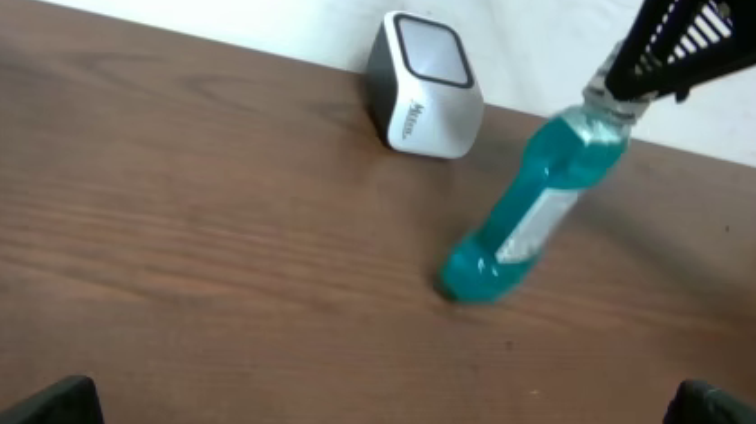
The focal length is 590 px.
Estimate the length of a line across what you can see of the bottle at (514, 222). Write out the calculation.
Real size ≈ 15.3 cm
Opposite edges: (454, 299), (614, 99)
Apparent size = √((614 - 454)² + (299 - 99)²) = 256 px
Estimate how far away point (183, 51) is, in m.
0.514
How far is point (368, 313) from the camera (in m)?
0.346
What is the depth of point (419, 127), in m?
0.498
